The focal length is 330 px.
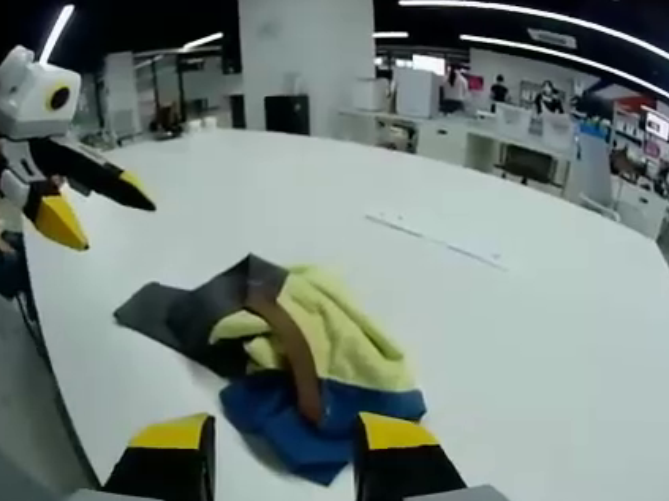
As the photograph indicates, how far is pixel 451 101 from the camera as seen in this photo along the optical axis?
4.053 meters

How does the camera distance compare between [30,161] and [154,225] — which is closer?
[30,161]

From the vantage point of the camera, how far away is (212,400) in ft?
0.879

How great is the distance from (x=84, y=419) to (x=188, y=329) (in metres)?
0.146

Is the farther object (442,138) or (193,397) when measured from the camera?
(442,138)

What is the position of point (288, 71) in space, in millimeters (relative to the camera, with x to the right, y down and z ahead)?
(-384, -1744, 2911)

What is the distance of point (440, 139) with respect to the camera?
7.508 ft

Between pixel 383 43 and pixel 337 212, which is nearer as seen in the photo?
pixel 337 212

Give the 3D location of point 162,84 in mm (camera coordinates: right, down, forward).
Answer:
(-2908, -3027, 4842)

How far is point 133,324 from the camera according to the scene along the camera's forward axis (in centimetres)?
34.1

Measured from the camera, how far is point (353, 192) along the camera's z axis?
0.769 m

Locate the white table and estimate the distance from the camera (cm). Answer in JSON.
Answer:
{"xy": [524, 320], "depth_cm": 38.4}

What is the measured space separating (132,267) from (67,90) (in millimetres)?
327

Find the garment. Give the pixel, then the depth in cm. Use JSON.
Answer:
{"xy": [294, 351], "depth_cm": 26.5}

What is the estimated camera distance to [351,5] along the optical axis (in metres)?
2.797

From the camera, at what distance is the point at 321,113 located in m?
2.974

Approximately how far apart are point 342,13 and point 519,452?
359.0cm

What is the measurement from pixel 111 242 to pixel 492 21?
21.483ft

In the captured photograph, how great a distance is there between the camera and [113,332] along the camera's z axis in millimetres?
330
